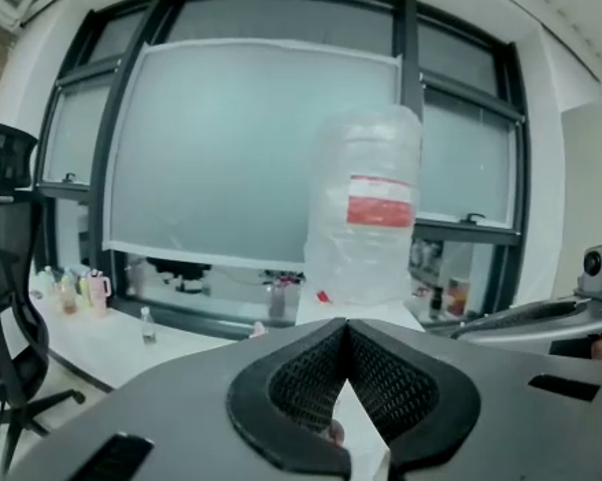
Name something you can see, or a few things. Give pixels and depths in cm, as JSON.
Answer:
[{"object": "bottle", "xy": [366, 210], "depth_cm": 39.5}]

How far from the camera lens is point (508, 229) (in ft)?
2.817

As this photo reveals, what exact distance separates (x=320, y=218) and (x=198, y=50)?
51.38 inches

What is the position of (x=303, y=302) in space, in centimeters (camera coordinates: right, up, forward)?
(0.5, -16.3, 54.4)

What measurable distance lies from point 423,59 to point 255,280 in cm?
166.3

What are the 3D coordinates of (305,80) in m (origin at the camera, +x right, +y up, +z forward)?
(-0.009, 0.816, 0.883)

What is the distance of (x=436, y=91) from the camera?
30.63 inches

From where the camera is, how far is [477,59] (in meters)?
0.791

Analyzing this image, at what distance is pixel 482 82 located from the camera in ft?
2.713

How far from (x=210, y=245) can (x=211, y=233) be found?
2.54 inches

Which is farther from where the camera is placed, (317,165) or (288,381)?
(317,165)

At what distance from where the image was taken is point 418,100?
2.594 feet

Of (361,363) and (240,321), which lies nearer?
(361,363)

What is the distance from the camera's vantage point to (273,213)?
1.010 m

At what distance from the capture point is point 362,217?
15.69 inches

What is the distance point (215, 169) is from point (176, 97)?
1.655ft

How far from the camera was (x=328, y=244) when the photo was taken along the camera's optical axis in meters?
0.428

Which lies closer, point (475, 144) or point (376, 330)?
point (376, 330)
